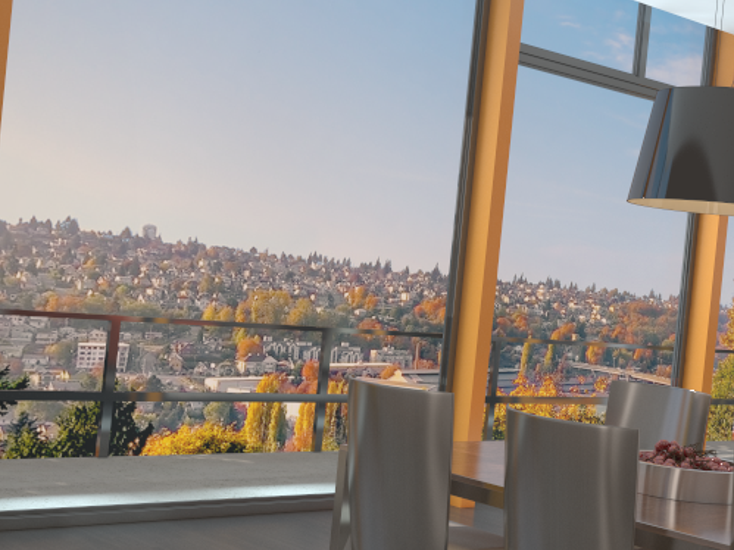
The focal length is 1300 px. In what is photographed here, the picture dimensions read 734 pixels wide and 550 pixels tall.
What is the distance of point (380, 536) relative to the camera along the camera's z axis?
13.1 ft

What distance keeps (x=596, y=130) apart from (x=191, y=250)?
3.06m

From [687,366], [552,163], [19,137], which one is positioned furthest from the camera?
[687,366]

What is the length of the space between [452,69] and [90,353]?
2.68 meters

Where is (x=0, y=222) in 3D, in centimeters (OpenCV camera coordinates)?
(-159, -23, 578)

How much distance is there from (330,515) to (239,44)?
2.47 m

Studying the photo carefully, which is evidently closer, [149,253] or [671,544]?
[671,544]

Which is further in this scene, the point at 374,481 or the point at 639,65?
the point at 639,65

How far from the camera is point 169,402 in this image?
638 centimetres

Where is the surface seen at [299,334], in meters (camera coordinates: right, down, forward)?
(-0.35, 0.31, 6.85)

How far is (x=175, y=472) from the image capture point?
21.1ft

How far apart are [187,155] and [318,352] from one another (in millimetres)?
1301

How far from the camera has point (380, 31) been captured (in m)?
7.07

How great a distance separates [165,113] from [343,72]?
110 cm

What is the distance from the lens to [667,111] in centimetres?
391

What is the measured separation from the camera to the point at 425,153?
7336 mm

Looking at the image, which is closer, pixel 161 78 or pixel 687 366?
pixel 161 78

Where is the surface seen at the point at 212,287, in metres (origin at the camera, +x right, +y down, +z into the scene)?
(-0.76, 0.06, 6.49)

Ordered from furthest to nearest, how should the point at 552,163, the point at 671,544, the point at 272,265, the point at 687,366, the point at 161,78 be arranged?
the point at 687,366
the point at 552,163
the point at 272,265
the point at 161,78
the point at 671,544

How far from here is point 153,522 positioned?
6.29 m

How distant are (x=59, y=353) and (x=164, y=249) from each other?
0.71m

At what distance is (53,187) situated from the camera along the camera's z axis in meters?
5.93

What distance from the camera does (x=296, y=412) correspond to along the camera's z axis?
6.88 metres
